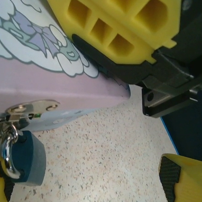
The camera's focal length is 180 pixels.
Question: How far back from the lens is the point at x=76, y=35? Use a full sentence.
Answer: In camera coordinates, the point at x=76, y=35 has a depth of 81 millimeters.

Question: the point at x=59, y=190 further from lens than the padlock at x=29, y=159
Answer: yes

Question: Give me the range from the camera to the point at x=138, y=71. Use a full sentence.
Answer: From the lens, the point at x=138, y=71 is about 83 millimeters away.

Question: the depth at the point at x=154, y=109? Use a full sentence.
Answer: The point at x=154, y=109 sits 120 millimeters from the camera.

